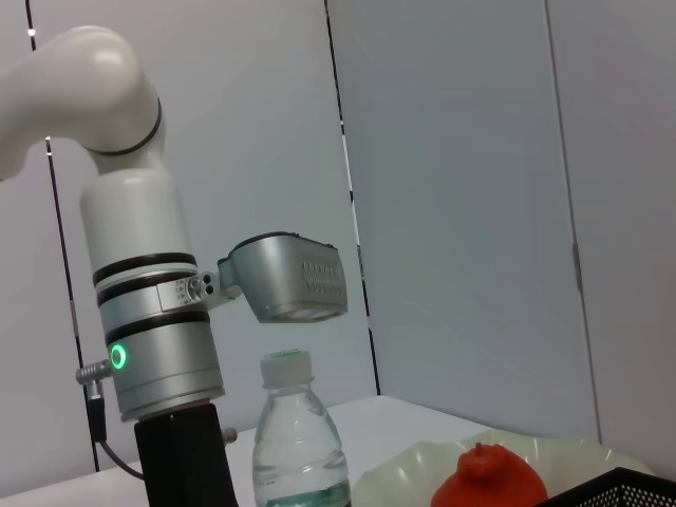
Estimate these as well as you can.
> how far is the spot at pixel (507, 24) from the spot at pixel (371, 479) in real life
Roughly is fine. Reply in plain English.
A straight line from the spot at pixel (371, 479) to the spot at pixel (507, 24) would be 47 centimeters long.
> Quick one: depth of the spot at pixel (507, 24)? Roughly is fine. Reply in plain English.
From the lens, the spot at pixel (507, 24) is about 66 centimeters away.
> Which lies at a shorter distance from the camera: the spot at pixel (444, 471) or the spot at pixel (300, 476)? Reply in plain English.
In the depth comparison of the spot at pixel (444, 471) and the spot at pixel (300, 476), the closer one is the spot at pixel (300, 476).
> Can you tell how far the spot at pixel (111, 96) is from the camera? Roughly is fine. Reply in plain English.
From the lens, the spot at pixel (111, 96) is about 35 centimeters away.
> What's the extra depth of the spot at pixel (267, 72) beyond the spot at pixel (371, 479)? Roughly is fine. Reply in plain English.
The depth gap between the spot at pixel (371, 479) and the farther spot at pixel (267, 72) is 42 centimeters.
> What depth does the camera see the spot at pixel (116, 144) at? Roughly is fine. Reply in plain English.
In camera coordinates, the spot at pixel (116, 144) has a depth of 37 centimeters.
